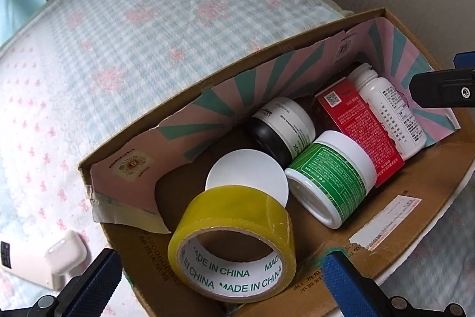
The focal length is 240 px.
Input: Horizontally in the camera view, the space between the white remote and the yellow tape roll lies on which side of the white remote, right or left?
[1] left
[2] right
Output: 2
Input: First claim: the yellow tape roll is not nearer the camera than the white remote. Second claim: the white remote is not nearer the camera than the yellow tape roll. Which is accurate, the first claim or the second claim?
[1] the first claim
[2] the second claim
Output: 2
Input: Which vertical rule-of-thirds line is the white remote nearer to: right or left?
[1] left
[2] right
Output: 1
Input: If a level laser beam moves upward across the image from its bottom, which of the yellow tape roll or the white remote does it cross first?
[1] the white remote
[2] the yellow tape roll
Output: 1
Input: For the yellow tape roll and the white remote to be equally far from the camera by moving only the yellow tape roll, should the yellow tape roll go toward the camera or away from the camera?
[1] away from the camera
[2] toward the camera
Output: 1
